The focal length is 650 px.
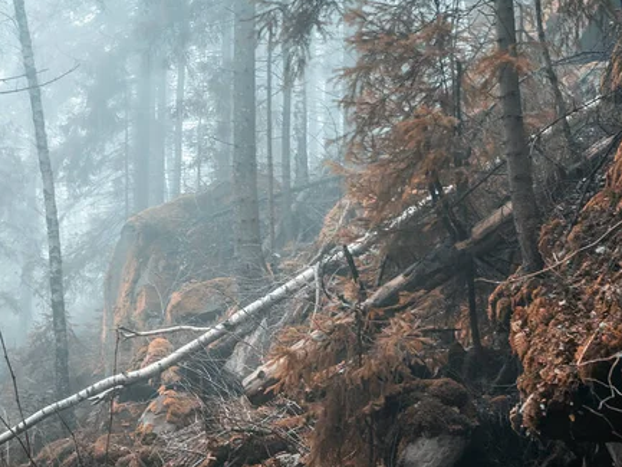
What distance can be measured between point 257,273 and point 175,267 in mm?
4390

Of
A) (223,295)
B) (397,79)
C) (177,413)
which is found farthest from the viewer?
(223,295)

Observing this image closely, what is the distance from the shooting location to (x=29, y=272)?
22926 mm

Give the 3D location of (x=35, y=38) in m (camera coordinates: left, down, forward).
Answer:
(14.24, -10.09, 32.83)

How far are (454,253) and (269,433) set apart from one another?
2.43 metres

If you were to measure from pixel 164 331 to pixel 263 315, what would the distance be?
134 centimetres

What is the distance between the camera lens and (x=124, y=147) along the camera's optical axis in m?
27.3

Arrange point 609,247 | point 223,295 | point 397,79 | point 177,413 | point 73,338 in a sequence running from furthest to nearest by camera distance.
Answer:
point 73,338 > point 223,295 > point 177,413 > point 397,79 > point 609,247

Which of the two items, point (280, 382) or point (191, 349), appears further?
point (191, 349)

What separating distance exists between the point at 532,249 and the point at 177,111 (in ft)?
54.5

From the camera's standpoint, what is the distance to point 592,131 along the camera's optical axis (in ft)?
21.1

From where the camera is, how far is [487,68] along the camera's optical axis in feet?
16.7

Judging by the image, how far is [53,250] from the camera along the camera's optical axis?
13684 mm

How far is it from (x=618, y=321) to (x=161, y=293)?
12023 mm

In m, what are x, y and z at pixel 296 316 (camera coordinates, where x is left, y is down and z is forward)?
(0.19, 1.06, 8.20)

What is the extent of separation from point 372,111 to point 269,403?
322cm

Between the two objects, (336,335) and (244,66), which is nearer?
(336,335)

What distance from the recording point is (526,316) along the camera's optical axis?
178 inches

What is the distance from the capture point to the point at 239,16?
45.5 ft

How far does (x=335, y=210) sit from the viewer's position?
11.8 metres

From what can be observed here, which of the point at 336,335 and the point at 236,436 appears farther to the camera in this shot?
the point at 236,436

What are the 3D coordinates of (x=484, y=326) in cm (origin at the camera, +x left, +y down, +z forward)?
(-149, 81, 566)

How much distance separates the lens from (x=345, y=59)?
26.5 meters
